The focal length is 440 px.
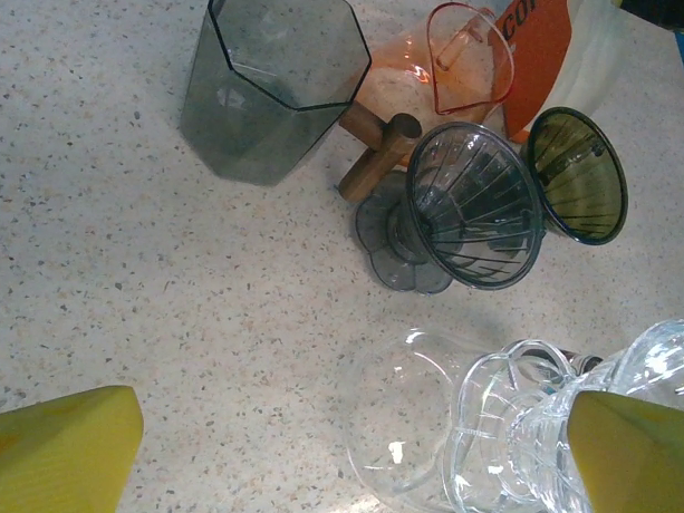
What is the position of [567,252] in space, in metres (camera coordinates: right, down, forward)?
(0.217, -0.004, 0.413)

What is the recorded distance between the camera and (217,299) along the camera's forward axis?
0.865 ft

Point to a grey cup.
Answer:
[269, 88]

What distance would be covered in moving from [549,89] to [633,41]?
0.309 metres

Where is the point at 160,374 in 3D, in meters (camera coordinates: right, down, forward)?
(-0.101, 0.065, 0.242)

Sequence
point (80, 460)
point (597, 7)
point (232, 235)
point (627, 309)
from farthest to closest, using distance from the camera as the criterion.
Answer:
point (627, 309), point (597, 7), point (232, 235), point (80, 460)

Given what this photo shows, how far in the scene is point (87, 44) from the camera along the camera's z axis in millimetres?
261

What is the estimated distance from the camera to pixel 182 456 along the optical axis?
0.781 ft

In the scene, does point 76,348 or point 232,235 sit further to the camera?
point 232,235

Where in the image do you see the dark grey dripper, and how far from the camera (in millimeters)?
(470, 204), 310 millimeters

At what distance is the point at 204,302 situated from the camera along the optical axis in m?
0.260

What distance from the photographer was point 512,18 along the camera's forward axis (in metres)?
0.391

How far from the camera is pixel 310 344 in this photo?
0.929 ft

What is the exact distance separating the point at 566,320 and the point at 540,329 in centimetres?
3.6

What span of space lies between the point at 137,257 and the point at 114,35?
14.2cm

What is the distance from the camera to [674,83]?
58.4 centimetres

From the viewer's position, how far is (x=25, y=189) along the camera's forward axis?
23.2cm

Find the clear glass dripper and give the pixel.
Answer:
[514,433]

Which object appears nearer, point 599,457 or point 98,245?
point 599,457

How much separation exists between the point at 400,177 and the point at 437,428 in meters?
0.186
